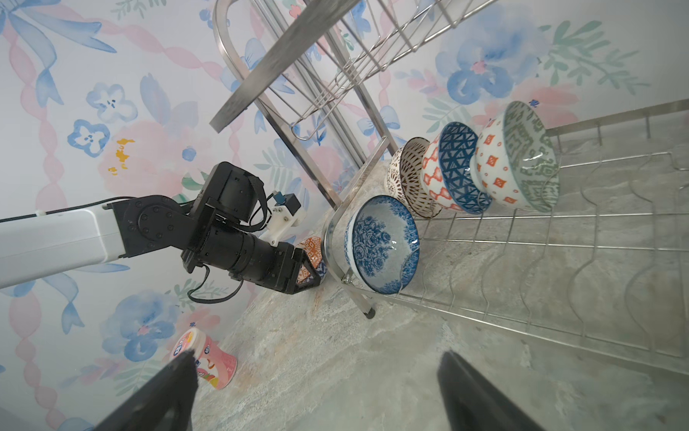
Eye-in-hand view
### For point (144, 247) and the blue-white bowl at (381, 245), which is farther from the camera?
blue-white bowl at (381, 245)

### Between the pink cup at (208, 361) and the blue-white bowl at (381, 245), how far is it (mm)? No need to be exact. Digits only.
367

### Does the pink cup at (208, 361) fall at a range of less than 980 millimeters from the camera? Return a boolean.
True

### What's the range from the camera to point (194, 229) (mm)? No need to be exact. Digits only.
283

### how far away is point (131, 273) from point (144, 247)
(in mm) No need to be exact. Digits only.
347

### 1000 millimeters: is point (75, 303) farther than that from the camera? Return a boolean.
False

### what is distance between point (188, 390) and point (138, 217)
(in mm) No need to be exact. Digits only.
239

